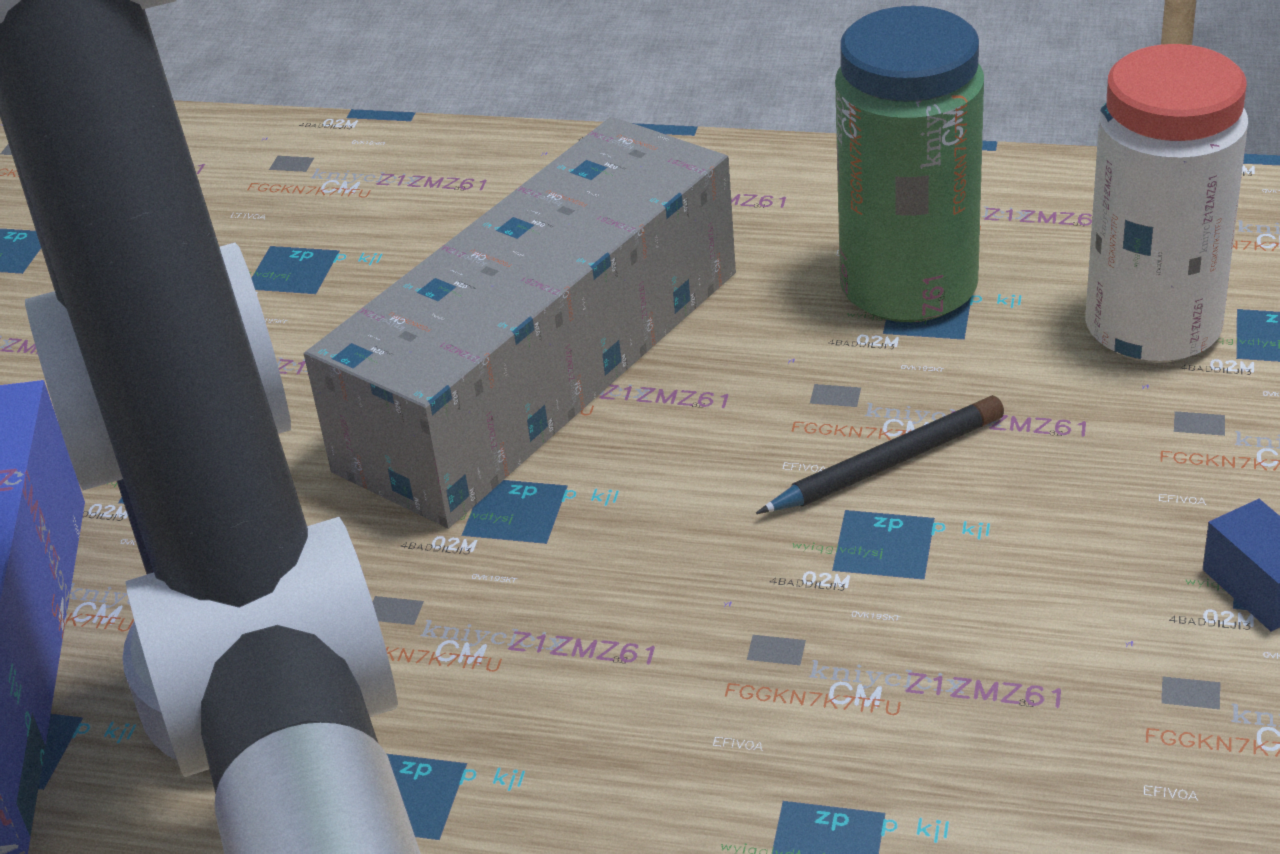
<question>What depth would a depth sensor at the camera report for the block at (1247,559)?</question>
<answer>Approx. 81.0 cm</answer>
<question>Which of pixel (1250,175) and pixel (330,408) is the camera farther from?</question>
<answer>Pixel (1250,175)</answer>
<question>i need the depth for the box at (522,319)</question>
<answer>Approx. 89.0 cm</answer>
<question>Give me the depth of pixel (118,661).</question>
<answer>Approx. 85.1 cm</answer>
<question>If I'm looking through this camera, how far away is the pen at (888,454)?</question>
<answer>Approx. 89.5 cm</answer>
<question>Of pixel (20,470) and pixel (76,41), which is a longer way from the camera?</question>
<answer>Pixel (20,470)</answer>
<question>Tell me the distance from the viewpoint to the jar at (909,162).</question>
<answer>Approx. 91.5 cm</answer>
